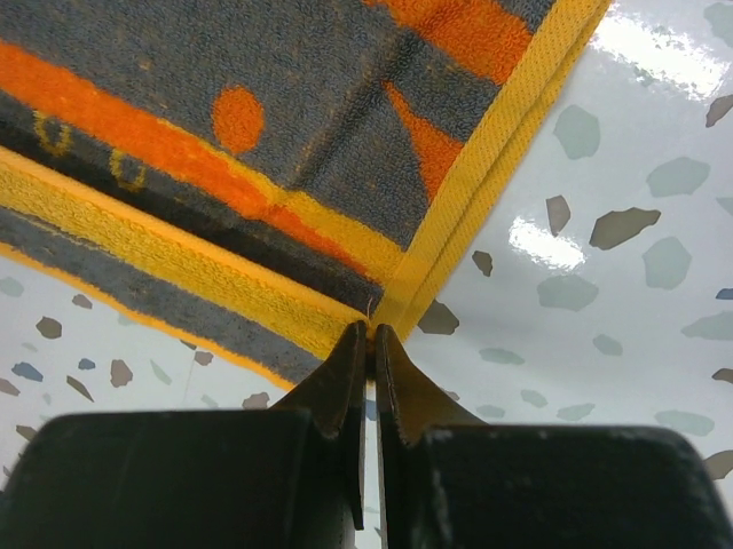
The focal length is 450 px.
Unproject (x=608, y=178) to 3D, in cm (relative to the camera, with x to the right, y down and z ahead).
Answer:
(7.0, -3.1, 13.4)

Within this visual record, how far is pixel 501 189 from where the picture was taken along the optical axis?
5.51 inches

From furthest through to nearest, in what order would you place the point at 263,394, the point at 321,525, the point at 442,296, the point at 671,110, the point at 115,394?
the point at 115,394 → the point at 263,394 → the point at 442,296 → the point at 671,110 → the point at 321,525

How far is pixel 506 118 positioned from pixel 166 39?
10.5 cm

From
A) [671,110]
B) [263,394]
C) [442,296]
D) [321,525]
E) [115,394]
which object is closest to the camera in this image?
[321,525]

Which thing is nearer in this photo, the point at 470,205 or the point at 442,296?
the point at 470,205

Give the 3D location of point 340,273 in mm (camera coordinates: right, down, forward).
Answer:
(-13, -3, 163)

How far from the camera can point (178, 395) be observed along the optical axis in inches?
8.71

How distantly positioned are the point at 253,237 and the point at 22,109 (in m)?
0.09

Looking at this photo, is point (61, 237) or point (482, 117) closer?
point (482, 117)

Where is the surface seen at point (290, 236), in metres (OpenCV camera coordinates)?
(-0.030, -0.016, 0.160)

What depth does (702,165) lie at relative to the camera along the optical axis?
127 millimetres

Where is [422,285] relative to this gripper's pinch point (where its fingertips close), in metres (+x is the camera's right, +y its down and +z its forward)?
(0.018, -0.017, 0.011)

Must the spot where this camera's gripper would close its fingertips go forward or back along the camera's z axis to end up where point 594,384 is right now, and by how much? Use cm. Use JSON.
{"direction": "forward", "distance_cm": 2.1}

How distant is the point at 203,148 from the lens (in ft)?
0.49

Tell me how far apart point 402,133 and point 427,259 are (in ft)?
0.14

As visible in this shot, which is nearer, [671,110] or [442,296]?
[671,110]

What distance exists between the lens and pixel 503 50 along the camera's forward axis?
0.12m

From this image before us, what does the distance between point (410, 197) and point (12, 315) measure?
20.7 cm

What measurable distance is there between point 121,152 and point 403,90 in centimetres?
10.1

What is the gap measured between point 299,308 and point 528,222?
0.276ft

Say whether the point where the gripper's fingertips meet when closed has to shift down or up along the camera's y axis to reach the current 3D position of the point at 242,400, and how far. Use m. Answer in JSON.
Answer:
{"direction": "down", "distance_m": 0.039}

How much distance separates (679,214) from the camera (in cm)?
13.5

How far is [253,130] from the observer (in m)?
0.14

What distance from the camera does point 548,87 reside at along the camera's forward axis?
12.3 centimetres

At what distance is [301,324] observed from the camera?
17.0 cm

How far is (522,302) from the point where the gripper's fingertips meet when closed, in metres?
0.06
